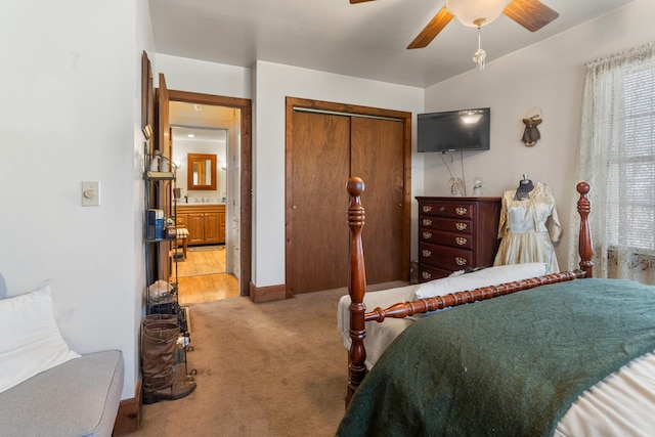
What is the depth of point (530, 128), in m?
3.100
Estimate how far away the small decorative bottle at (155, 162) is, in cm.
214.1
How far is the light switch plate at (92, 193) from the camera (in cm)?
153.5
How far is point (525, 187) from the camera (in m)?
3.068
